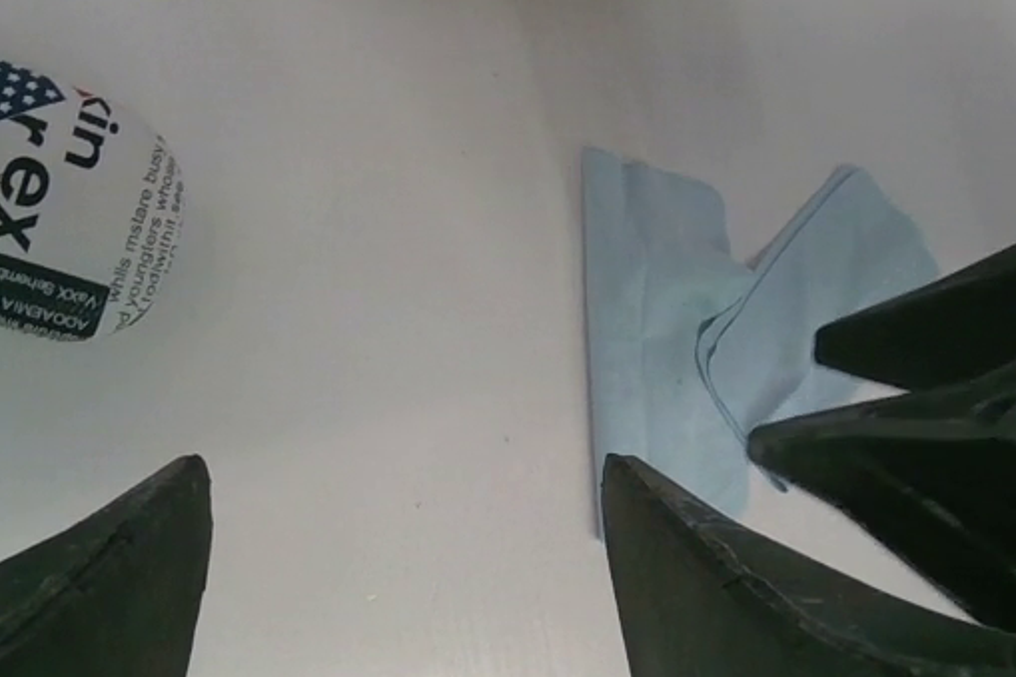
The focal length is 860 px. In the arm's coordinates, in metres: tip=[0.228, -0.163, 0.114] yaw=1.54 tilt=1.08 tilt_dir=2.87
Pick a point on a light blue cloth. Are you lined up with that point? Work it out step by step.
Light blue cloth: at (701, 324)
Going straight down, the gripper lands at: (258, 489)
Gap right in the image ≈ 0.163 m
Gap up in the image ≈ 0.061 m
Image right, in the arm's axes = (cos(yaw), sin(yaw)) = (cos(1.54), sin(1.54)) = (0.031, 1.000)
Image up, in the arm's axes = (-sin(yaw), cos(yaw)) = (-1.000, 0.031)
Move = gap right * image right + gap up * image up = 0.163 * (0.031, 1.000) + 0.061 * (-1.000, 0.031) = (-0.056, 0.165) m
New position = tip + move = (0.228, -0.163) + (-0.056, 0.165) = (0.172, 0.002) m
Distance to move = sqrt((-0.056)^2 + 0.165^2) = 0.174 m
Lined up (within 0.02 m)? 0.174 >= 0.02, so no
